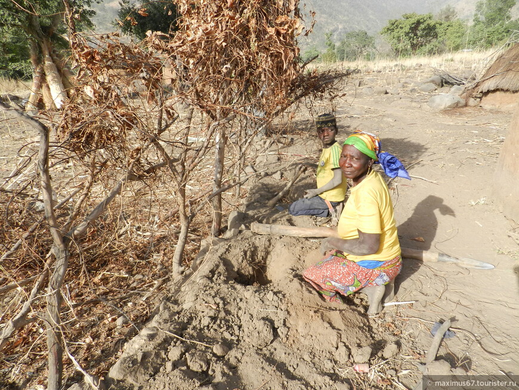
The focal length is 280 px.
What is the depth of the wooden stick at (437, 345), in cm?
200.6
